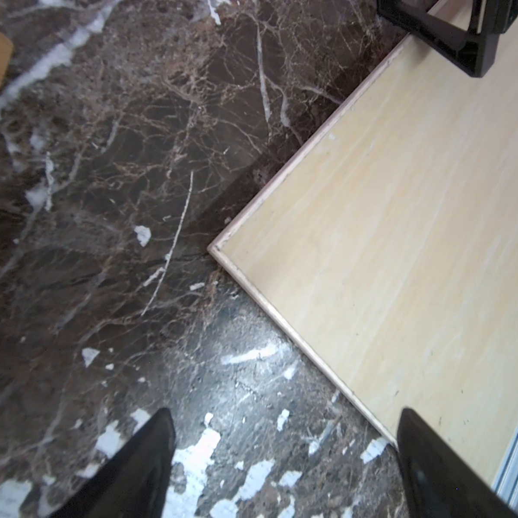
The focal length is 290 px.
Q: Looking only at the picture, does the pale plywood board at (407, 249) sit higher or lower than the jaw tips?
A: higher
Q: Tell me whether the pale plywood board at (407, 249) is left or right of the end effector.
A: right
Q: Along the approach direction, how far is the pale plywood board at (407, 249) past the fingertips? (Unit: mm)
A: about 118 mm
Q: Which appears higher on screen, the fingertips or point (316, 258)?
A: point (316, 258)
